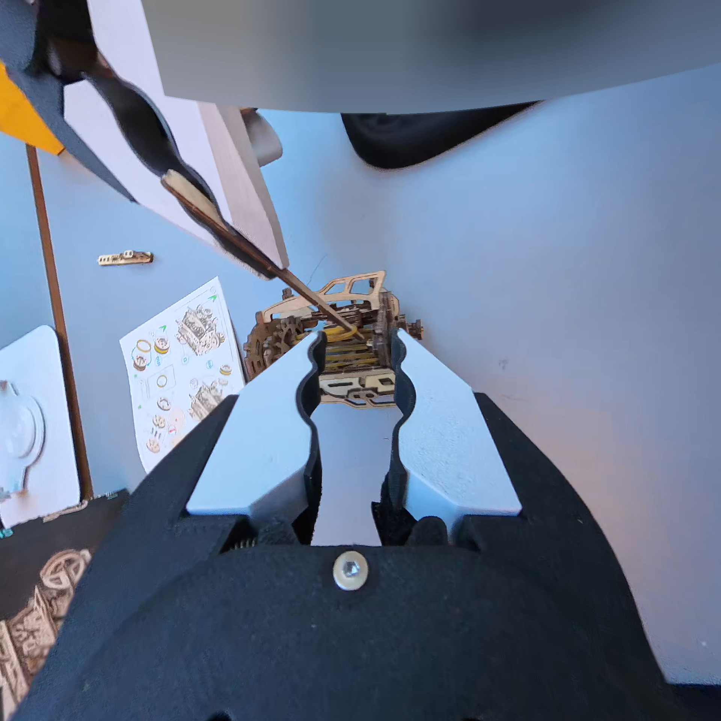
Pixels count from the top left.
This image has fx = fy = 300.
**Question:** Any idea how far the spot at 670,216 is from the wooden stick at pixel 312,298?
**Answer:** Approximately 19.7 centimetres.

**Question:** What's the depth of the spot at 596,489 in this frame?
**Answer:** Approximately 17.1 centimetres.

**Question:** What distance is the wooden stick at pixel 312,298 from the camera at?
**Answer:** Approximately 14.6 centimetres.

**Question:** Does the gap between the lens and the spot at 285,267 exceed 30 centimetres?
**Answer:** No.

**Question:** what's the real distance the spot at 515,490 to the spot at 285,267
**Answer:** Approximately 11.5 centimetres.

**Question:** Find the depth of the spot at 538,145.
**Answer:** Approximately 18.6 centimetres.

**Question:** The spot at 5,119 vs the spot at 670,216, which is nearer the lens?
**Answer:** The spot at 670,216.

